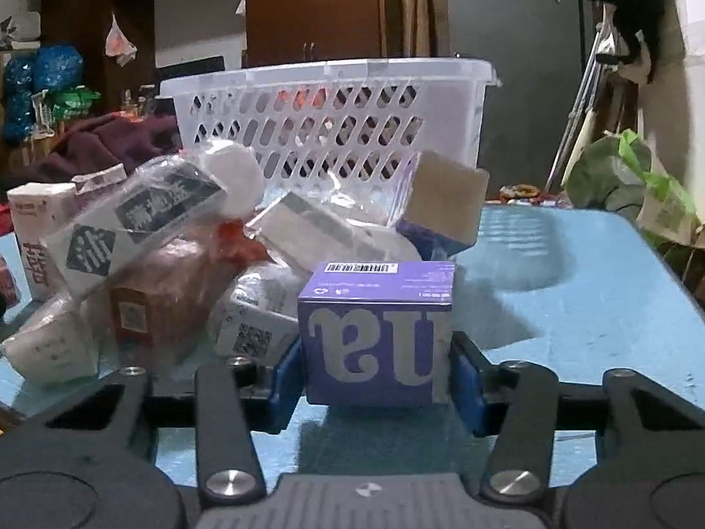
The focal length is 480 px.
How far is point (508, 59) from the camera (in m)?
2.563
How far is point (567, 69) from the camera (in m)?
2.506
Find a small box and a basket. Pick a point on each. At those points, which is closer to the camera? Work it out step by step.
Small box: pixel (376, 324), depth ≈ 12.3 cm
Basket: pixel (351, 120), depth ≈ 34.5 cm
Comparison: 12.3 < 34.5
Closer: small box
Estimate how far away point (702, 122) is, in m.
0.929
